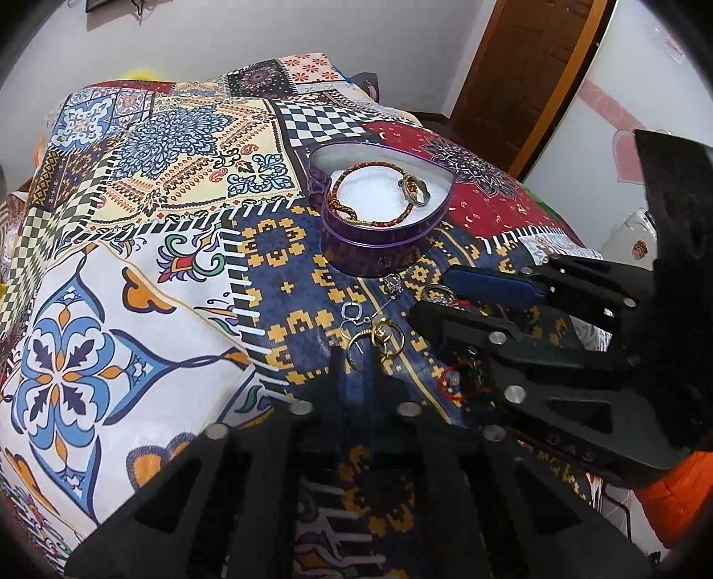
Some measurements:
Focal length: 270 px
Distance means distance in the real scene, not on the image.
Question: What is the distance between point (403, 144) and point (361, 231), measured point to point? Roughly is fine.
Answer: 17 cm

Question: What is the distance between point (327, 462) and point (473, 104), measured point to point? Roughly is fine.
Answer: 218 cm

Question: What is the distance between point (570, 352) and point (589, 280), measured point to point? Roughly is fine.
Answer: 7 cm

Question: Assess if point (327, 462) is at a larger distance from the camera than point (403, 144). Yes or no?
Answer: no

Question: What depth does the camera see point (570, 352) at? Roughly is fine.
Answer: 8 cm

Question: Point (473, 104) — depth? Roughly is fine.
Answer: 153 cm

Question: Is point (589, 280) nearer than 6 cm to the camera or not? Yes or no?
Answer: no

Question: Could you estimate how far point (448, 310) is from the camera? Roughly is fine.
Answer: 12 cm

